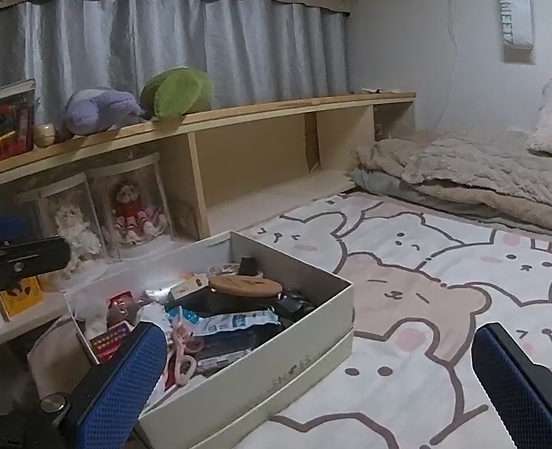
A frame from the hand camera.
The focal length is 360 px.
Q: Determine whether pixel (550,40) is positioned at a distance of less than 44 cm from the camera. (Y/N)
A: N.
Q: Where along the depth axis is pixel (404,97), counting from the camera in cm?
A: 129.7
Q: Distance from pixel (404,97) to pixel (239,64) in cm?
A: 65.1
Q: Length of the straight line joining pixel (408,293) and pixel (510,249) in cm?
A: 30.2
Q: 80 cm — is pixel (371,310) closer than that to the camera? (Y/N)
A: Y.
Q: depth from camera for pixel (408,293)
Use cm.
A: 61.7
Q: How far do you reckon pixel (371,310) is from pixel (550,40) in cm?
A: 114.1
